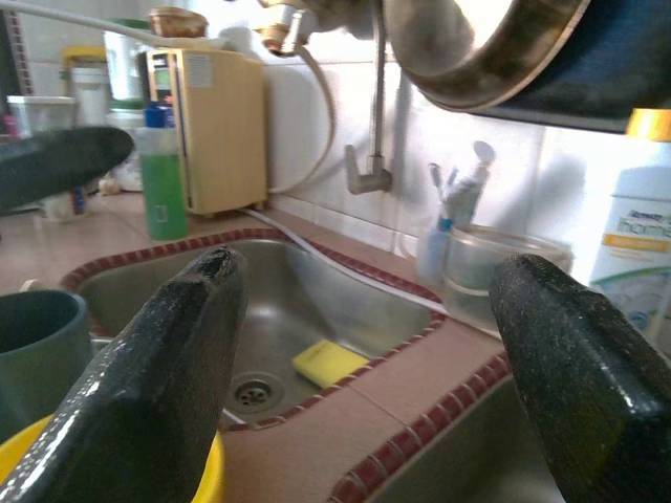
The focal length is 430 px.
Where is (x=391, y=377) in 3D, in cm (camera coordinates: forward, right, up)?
(37.1, 4.9, -11.6)

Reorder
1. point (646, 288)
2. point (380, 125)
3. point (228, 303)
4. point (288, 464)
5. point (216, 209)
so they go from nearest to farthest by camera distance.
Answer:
1. point (228, 303)
2. point (288, 464)
3. point (646, 288)
4. point (380, 125)
5. point (216, 209)

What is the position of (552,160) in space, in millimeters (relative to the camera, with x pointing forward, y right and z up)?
(460, 237, 94)

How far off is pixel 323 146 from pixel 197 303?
2.225 ft

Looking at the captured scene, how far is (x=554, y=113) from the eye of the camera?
0.418m

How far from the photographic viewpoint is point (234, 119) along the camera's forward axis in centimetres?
74.7

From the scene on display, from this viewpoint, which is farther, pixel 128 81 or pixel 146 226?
pixel 128 81

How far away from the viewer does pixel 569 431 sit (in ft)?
0.221

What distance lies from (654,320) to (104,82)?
1.147 meters

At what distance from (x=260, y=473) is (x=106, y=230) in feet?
1.911

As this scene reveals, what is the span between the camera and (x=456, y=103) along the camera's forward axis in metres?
0.478

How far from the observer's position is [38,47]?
3.586ft

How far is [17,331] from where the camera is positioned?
0.283 m

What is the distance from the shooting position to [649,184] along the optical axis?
12.68 inches

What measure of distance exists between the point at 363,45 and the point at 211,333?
62.5 cm

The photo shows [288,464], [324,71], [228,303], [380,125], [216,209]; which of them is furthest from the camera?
[216,209]

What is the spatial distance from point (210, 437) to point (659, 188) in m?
0.373

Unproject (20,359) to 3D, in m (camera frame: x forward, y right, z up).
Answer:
(0.232, -0.175, -0.063)

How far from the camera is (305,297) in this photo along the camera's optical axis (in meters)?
0.699

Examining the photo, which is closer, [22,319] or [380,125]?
[22,319]

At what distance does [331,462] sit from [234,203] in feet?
1.903

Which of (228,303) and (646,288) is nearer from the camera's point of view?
(228,303)

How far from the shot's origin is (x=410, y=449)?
11.92 inches
